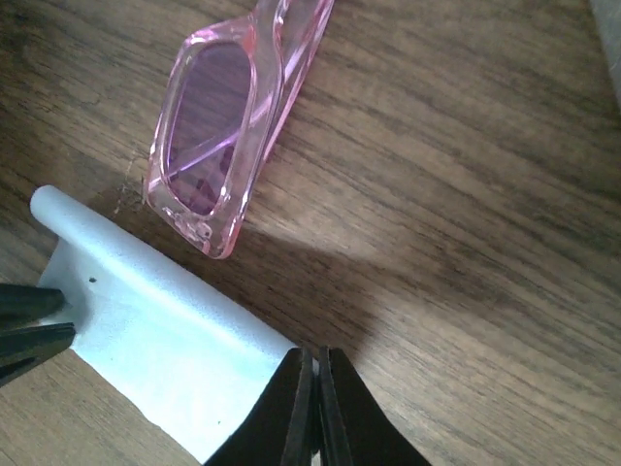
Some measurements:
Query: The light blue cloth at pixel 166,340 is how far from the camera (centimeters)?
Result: 15.7 centimeters
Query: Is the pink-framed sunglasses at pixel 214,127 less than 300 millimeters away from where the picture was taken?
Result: yes
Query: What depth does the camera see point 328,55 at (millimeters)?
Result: 122 millimeters
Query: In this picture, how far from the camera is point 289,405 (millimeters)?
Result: 66 millimeters
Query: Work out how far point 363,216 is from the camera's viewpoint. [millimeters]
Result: 126 millimeters
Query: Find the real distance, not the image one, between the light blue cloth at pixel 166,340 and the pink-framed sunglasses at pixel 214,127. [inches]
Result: 3.5 inches
